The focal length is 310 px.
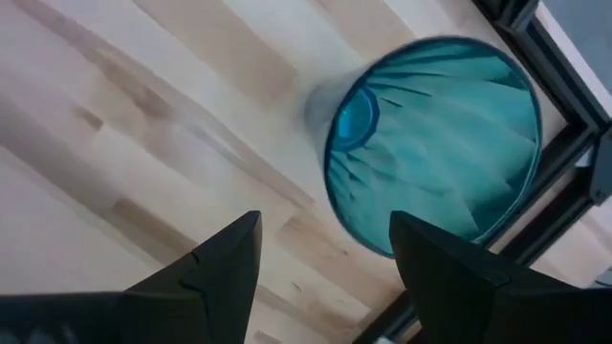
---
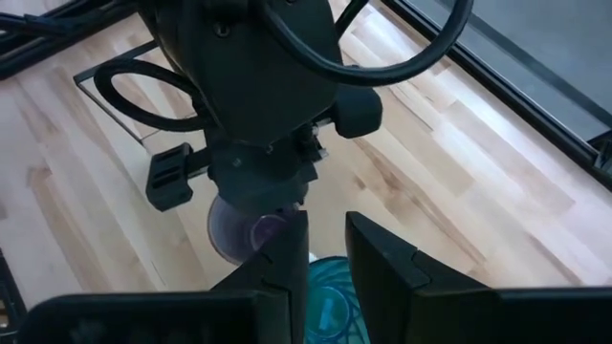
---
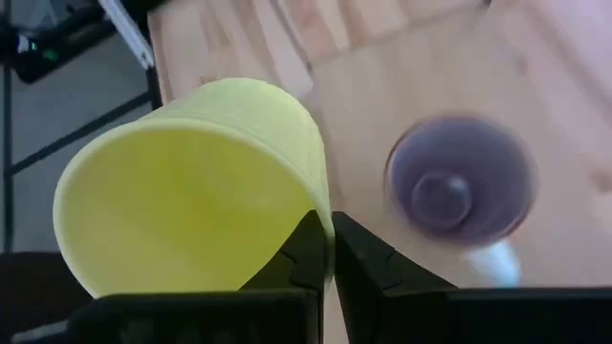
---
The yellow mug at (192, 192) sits 144 millimetres from the camera.
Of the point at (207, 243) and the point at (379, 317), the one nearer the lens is the point at (379, 317).
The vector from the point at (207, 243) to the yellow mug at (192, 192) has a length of 24 millimetres.
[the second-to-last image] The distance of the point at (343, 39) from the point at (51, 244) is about 557 millimetres.
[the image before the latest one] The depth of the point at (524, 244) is 427 millimetres.
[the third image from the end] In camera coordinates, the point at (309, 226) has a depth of 300 millimetres.
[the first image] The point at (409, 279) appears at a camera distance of 94 millimetres.
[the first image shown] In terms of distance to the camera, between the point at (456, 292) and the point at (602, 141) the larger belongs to the point at (602, 141).
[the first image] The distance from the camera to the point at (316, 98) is 267 millimetres.
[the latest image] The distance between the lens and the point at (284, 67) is 431 millimetres.
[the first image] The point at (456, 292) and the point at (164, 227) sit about 265 millimetres from each other.
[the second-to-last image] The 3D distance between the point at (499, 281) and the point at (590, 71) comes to 1840 millimetres.
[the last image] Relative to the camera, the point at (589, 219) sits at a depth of 288 millimetres.
